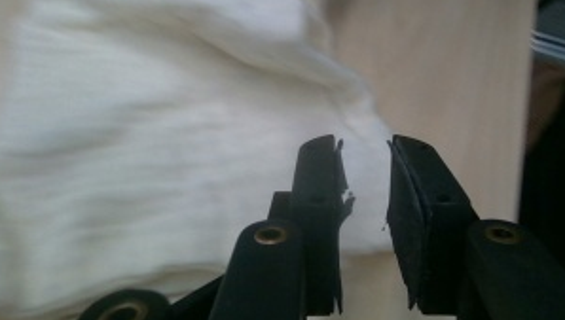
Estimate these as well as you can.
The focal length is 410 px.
front-most of the cloth at column 158, row 106, point column 291, row 254: point column 291, row 254
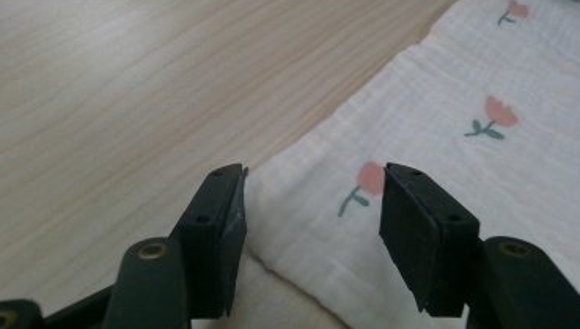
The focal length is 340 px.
front-most of point column 190, row 22, point column 278, row 254: point column 278, row 254
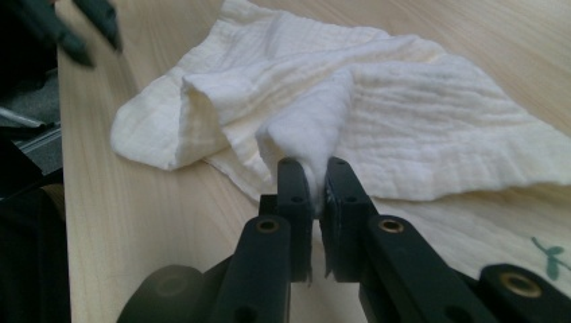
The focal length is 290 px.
front-most of the cloth at column 406, row 113, point column 527, row 159: point column 527, row 159
